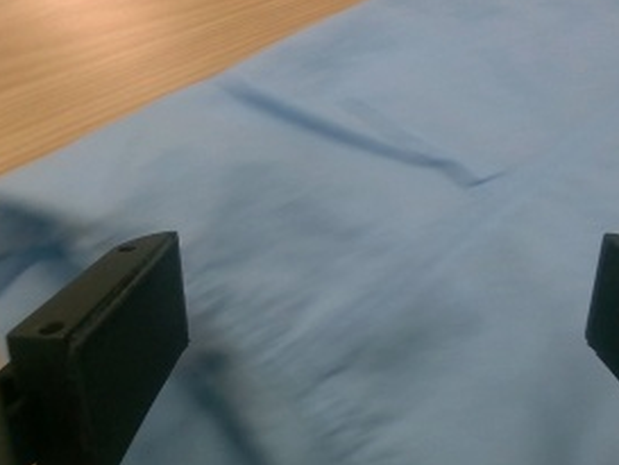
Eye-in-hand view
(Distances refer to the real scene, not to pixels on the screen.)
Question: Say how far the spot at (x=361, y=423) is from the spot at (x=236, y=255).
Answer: 5.8 centimetres

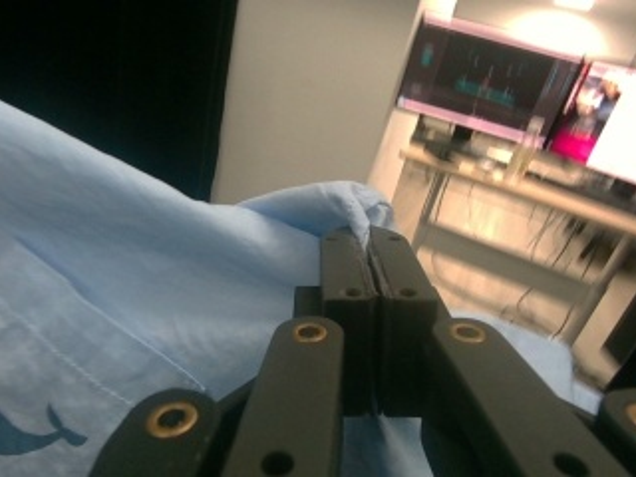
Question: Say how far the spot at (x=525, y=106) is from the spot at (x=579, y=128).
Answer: 22.3 centimetres

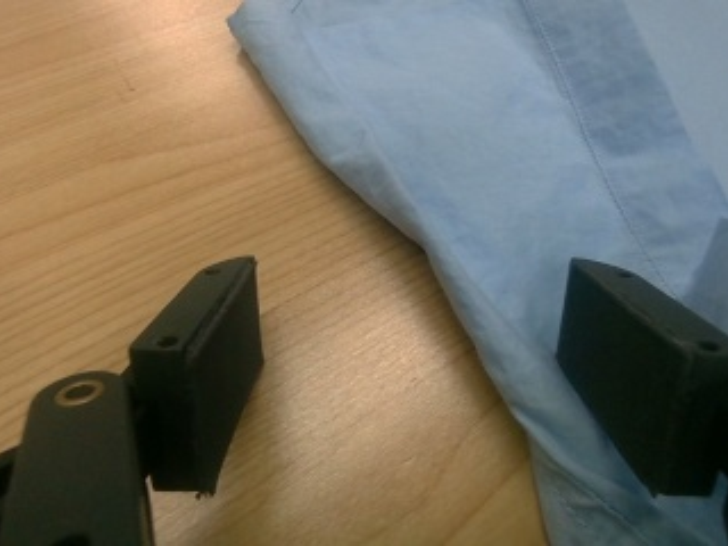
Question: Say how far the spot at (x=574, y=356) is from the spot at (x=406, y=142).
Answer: 6.4 centimetres

